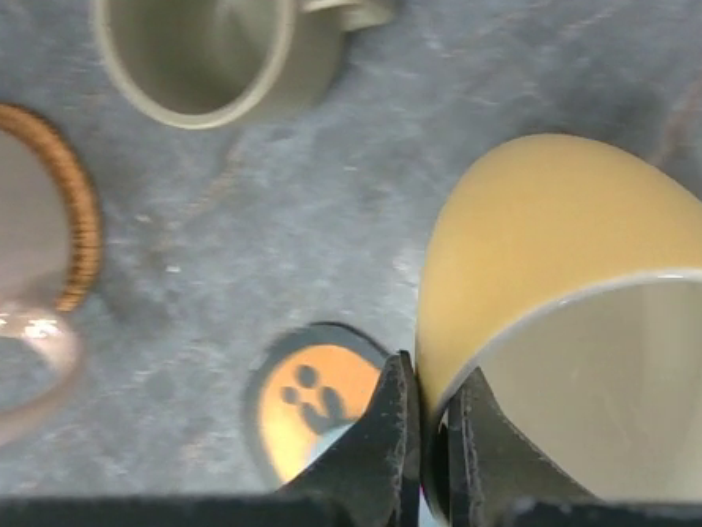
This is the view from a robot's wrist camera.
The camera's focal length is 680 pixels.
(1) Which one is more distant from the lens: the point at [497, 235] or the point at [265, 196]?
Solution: point at [265, 196]
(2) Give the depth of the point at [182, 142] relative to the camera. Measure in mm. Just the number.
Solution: 281
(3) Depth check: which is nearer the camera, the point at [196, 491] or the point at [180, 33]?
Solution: point at [180, 33]
